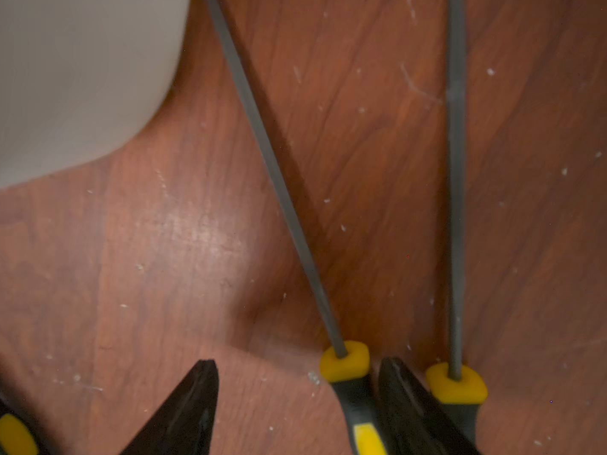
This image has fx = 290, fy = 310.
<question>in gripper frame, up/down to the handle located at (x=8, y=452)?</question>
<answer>Down: 4.7 centimeters.</answer>
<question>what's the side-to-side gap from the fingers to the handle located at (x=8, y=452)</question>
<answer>Left: 12.3 centimeters.</answer>
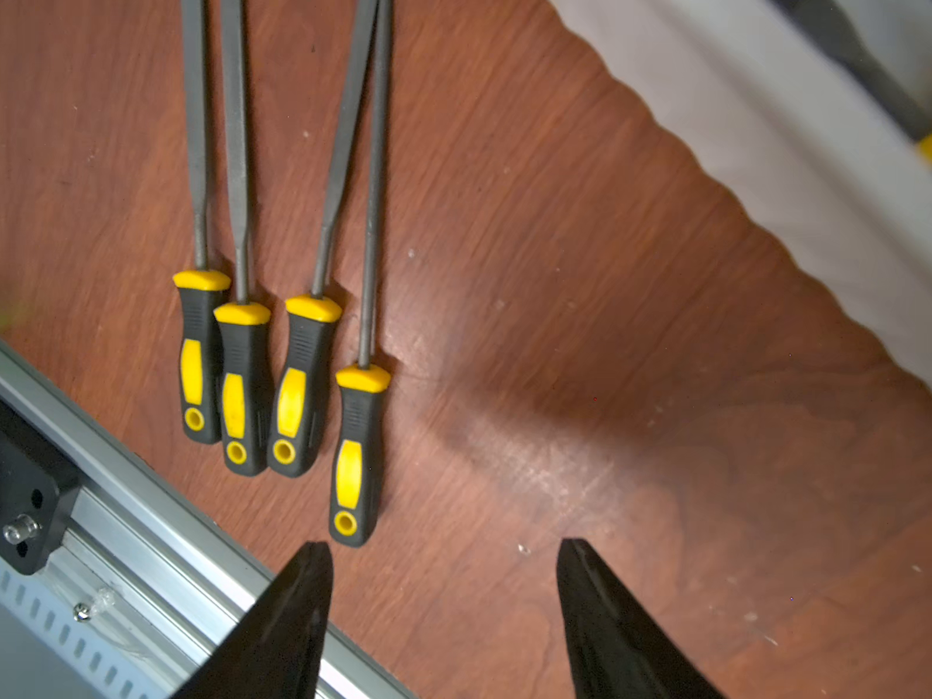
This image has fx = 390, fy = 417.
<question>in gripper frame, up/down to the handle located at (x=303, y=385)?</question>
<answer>Up: 1.8 centimeters.</answer>
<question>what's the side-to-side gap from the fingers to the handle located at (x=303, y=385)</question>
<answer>Left: 5.0 centimeters.</answer>
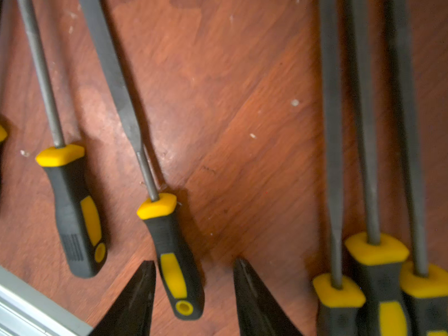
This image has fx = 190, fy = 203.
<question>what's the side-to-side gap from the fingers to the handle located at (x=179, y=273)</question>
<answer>Left: 0.9 centimeters.</answer>
